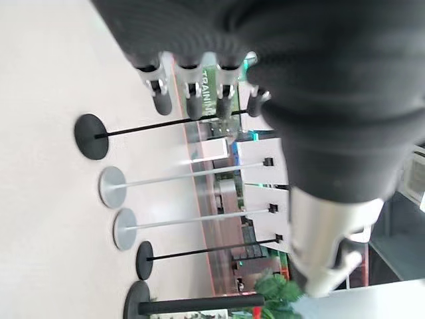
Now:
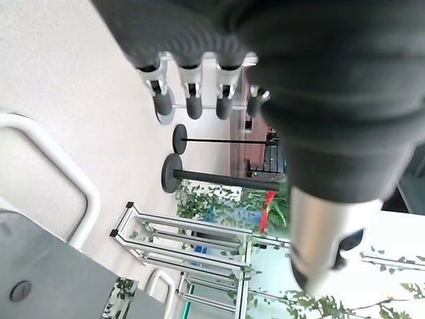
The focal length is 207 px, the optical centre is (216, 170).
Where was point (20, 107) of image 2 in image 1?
out of view
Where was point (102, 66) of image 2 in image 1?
[73, 175]
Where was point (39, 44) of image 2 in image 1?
[14, 176]
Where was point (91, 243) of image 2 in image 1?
out of view
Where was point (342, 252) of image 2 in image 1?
on the gripper
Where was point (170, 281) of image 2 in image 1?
out of view
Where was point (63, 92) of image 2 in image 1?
[38, 210]
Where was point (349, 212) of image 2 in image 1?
on the gripper
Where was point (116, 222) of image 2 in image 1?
out of view
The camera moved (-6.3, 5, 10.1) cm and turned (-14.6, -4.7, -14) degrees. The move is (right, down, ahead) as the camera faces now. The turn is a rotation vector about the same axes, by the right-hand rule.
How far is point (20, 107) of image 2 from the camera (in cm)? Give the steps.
In image 1: out of view, so can't triangulate
Depth ≈ 57.3 cm
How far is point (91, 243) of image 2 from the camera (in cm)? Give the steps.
In image 1: out of view, so can't triangulate
Depth ≈ 82.8 cm
